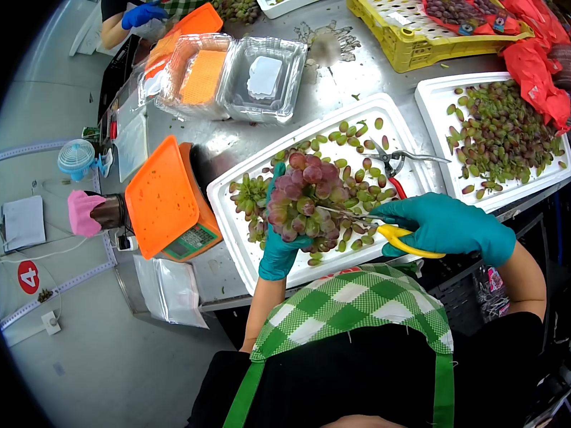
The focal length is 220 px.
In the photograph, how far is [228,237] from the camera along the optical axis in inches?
20.13

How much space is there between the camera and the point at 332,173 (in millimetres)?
223

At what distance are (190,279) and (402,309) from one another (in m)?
0.659

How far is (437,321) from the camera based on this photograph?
156mm

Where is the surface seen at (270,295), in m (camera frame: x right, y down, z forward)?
(-0.028, 0.133, 0.345)

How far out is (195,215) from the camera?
461 mm

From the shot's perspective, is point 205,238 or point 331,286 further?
point 205,238

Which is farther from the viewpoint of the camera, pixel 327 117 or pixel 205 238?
pixel 205 238

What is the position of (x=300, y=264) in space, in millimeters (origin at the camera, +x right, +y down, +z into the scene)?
(32, 115, 489)

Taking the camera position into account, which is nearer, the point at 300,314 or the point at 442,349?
the point at 442,349

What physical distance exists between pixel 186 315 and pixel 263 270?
1.800ft

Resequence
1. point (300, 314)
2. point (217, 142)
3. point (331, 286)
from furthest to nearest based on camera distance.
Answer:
point (217, 142) > point (331, 286) > point (300, 314)

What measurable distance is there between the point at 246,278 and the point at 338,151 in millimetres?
358

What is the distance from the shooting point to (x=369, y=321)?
0.153 metres

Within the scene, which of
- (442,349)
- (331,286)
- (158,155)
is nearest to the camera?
(442,349)

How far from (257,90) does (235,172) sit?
18.9 cm

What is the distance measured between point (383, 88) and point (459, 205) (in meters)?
0.374

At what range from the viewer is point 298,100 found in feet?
1.510

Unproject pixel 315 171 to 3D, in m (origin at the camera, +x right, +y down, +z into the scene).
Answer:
(0.029, -0.042, 0.212)

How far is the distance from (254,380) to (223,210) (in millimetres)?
422

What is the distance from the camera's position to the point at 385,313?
0.513 feet

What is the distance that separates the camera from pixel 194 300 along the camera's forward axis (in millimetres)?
653

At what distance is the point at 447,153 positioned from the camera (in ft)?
1.080
